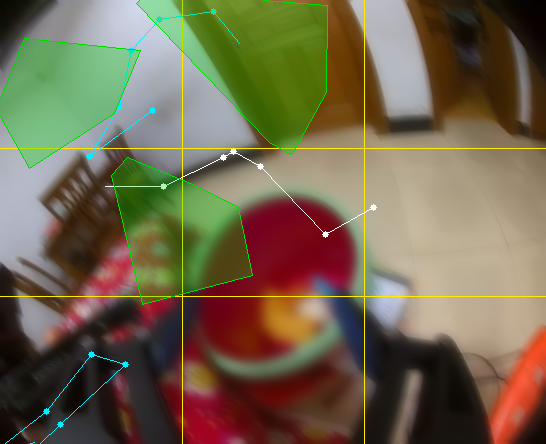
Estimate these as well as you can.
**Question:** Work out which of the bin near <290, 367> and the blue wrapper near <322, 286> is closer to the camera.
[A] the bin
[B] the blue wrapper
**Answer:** [A]

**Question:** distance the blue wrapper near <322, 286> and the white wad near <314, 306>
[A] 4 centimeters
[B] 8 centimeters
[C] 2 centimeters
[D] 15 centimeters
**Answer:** [A]

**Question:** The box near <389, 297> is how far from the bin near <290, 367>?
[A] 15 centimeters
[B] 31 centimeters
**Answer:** [B]

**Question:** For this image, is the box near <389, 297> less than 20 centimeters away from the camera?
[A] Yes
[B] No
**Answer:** [B]

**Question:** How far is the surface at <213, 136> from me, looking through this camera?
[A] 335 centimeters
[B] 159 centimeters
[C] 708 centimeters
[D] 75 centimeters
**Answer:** [B]

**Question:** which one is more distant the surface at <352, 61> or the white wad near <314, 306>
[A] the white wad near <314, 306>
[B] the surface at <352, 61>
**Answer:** [B]

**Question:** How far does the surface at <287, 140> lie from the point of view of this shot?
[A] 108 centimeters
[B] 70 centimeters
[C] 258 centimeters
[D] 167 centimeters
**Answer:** [D]

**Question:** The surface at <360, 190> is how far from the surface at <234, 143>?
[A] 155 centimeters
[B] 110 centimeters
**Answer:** [B]

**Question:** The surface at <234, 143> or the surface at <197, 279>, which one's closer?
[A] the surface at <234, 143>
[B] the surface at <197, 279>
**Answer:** [B]

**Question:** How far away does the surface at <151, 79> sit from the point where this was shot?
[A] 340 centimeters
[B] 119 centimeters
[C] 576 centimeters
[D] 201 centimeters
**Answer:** [B]

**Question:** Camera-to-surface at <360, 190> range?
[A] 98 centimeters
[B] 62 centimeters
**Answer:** [A]

